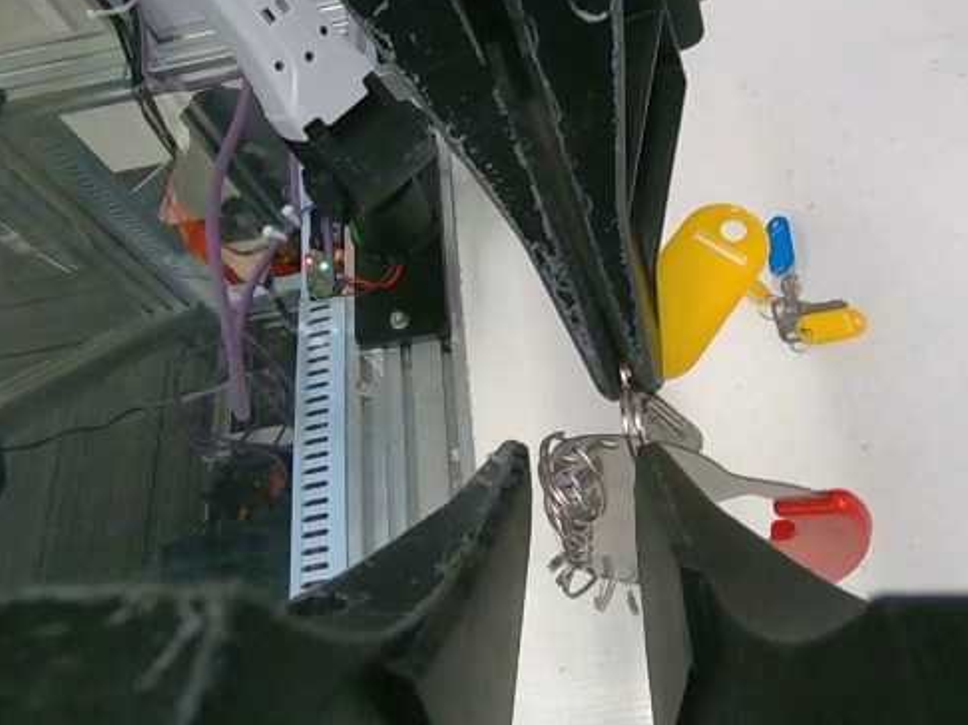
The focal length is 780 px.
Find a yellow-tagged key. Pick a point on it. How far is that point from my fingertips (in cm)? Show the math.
Where the fingertips would meet: at (583, 457), depth: about 14.9 cm
Yellow-tagged key: at (847, 321), depth: about 53.0 cm
Ahead = object depth - fingertip depth = 53.0 - 14.9 = 38.1 cm
Right of the fingertips: about 17.7 cm
Down from the fingertips: about -4.8 cm
Total distance = sqrt(ahead^2 + right^2 + down^2) = sqrt(38.1^2 + 17.7^2 + (-4.8)^2) = 42.3 cm
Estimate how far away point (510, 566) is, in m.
0.109
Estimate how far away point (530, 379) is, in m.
0.544
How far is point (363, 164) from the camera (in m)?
0.489
